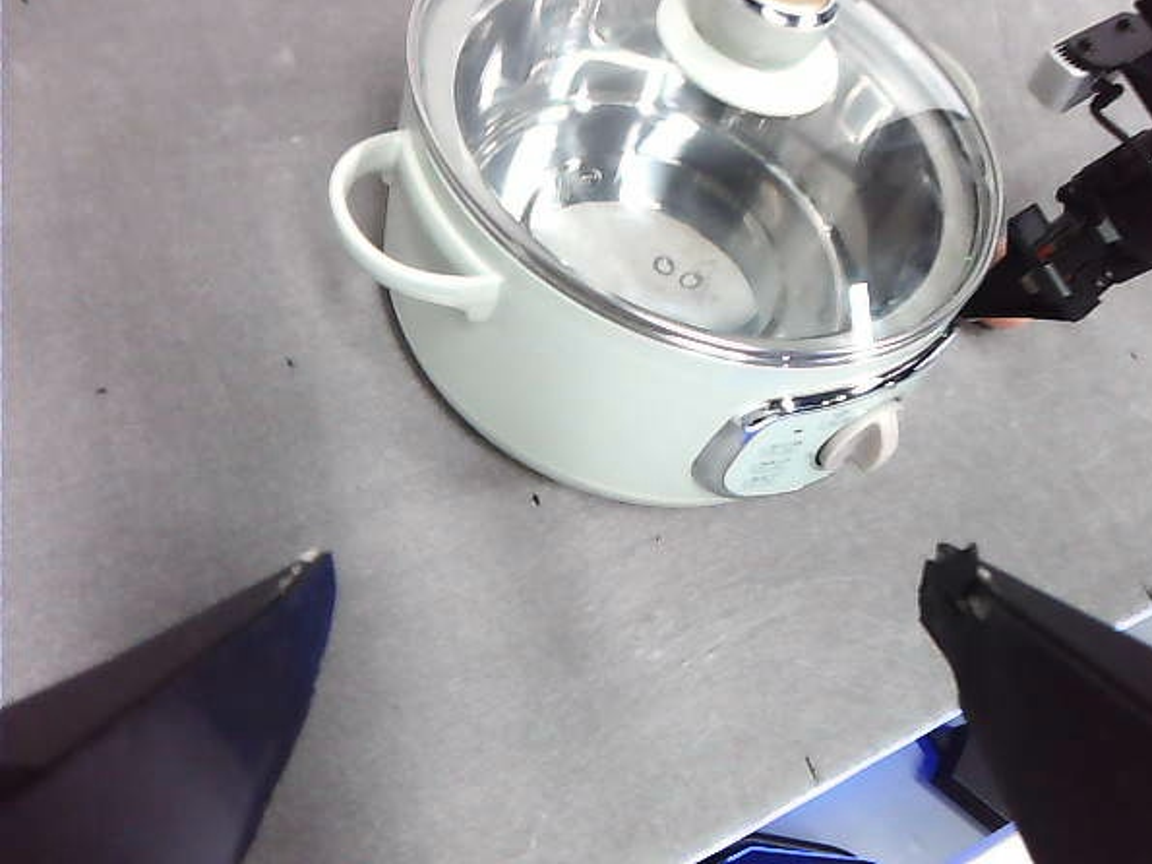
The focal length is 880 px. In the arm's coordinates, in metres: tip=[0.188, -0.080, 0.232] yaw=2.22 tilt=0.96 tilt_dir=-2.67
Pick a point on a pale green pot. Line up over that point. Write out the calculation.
Pale green pot: pixel (564, 380)
Spot straight below the gripper: (480, 813)
Error right in the picture ≈ 0.008 m
Error up in the picture ≈ 0.125 m
Picture right, in the arm's axes = (cos(yaw), sin(yaw)) = (cos(2.22), sin(2.22)) = (-0.605, 0.797)
Picture up, in the arm's axes = (-sin(yaw), cos(yaw)) = (-0.797, -0.605)
Move = error right · picture right + error up · picture up = 0.008 · (-0.605, 0.797) + 0.125 · (-0.797, -0.605) = (-0.104, -0.069) m
New position = tip + move = (0.188, -0.080) + (-0.104, -0.069) = (0.084, -0.149) m
Distance to move = √((-0.104)² + (-0.069)²) = 0.125 m
Lined up before moving (within 0.02 m)? 0.125 ≥ 0.02, so no
